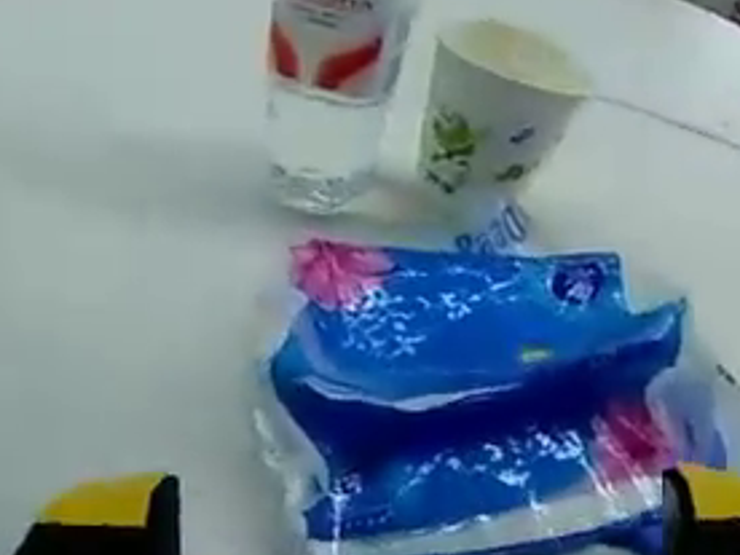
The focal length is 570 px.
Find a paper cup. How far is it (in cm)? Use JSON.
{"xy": [497, 108], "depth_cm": 22.3}
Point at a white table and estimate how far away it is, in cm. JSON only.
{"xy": [4, 237], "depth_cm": 19.3}
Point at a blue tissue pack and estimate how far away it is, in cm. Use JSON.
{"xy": [475, 398], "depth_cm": 15.2}
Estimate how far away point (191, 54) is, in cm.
33.2
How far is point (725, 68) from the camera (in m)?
0.635
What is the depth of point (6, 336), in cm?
16.3
